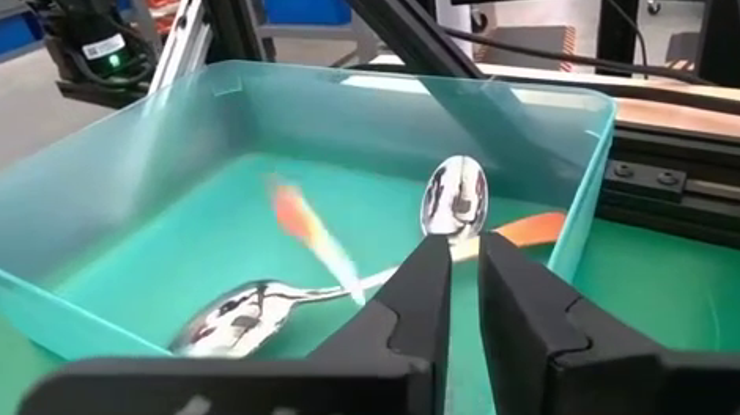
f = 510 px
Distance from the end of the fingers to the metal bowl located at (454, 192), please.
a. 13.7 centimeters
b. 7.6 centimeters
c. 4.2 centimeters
a.
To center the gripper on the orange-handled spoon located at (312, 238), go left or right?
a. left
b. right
a.
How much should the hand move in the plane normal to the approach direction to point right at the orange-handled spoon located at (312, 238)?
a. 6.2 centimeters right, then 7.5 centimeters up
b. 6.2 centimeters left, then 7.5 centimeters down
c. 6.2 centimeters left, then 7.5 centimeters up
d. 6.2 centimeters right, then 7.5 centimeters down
b.
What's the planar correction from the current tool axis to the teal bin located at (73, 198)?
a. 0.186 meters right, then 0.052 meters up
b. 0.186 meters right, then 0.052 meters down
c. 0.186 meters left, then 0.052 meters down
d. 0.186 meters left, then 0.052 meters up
c.
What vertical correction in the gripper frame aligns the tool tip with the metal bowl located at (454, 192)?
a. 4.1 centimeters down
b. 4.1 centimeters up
a.
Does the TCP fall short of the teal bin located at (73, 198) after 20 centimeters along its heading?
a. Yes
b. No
b.
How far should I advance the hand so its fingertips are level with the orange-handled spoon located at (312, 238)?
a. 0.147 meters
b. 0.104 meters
a.
